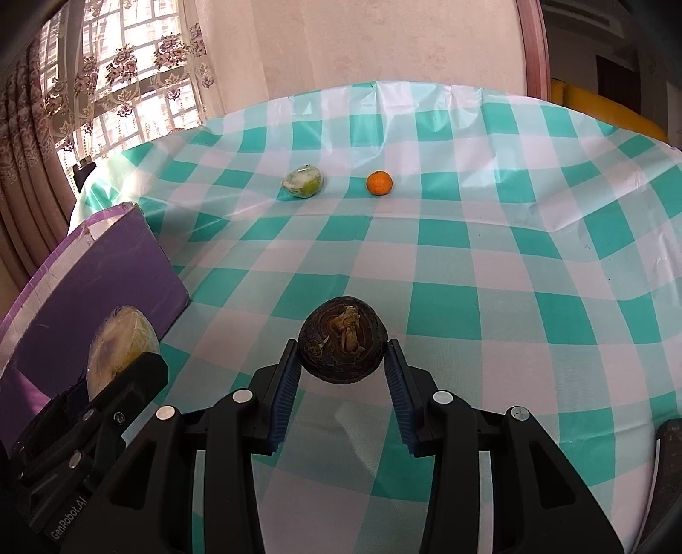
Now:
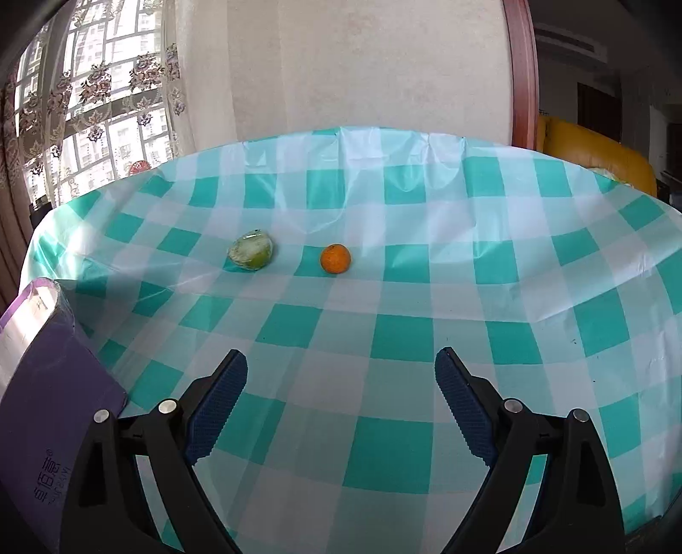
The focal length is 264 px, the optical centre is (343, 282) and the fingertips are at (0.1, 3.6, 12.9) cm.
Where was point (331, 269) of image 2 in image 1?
[376, 191]
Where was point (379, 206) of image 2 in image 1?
[413, 143]
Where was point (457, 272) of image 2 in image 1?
[483, 194]
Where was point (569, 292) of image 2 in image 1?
[578, 206]
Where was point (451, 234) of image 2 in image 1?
[475, 164]
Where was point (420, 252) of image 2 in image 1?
[451, 178]
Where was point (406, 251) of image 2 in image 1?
[438, 177]
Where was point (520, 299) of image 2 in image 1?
[538, 214]
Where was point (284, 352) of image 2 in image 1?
[343, 244]
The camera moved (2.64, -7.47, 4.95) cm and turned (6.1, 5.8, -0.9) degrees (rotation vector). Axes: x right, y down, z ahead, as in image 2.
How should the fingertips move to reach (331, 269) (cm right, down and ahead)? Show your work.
In image 1: (376, 191)
Lens distortion: too large to triangulate
Estimated depth ≈ 32.0 cm
Right of the camera = (x - centre x) · depth / focal length = (331 - 343) · 32.0 / 264 = -1.5 cm
Down from the camera = (y - centre y) · depth / focal length = (269 - 282) · 32.0 / 264 = -1.6 cm
From the fingertips = (right, down, depth) - fingertips = (-1.5, -1.6, 32.0) - (0.1, 3.6, 12.9) = (-1.6, -5.2, 19.1) cm
Between the fingers? no
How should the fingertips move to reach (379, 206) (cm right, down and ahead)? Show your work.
In image 1: (413, 143)
Lens distortion: too large to triangulate
Estimated depth ≈ 34.4 cm
Right of the camera ≈ 4.9 cm
Down from the camera ≈ -10.3 cm
From the fingertips = (right, down, depth) - fingertips = (4.9, -10.3, 34.4) - (0.1, 3.6, 12.9) = (4.8, -13.9, 21.5) cm
Between the fingers? no
